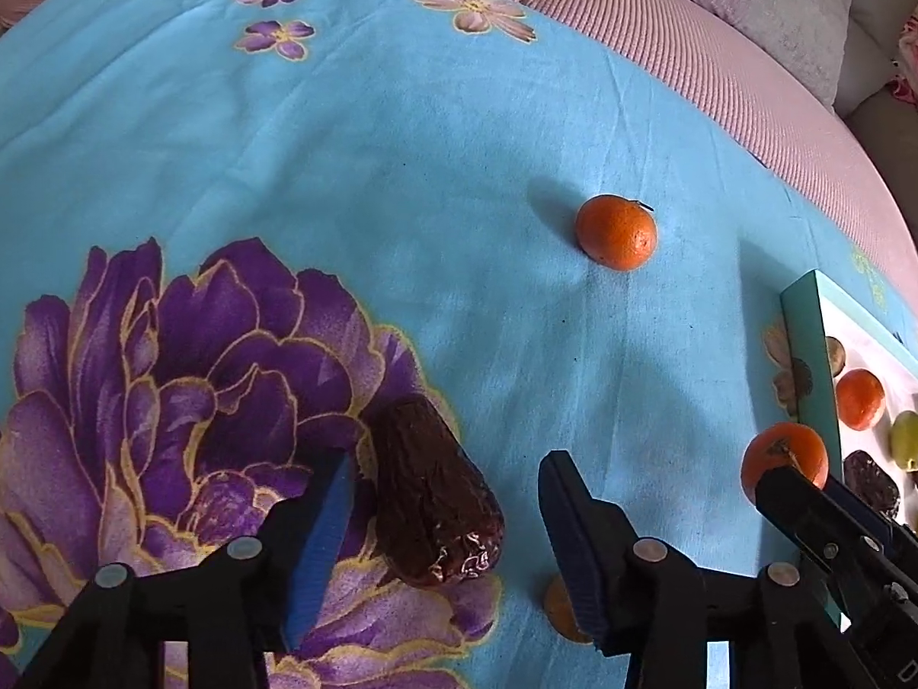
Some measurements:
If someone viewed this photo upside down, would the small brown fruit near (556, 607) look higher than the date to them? yes
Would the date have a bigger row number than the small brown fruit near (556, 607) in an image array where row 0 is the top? no
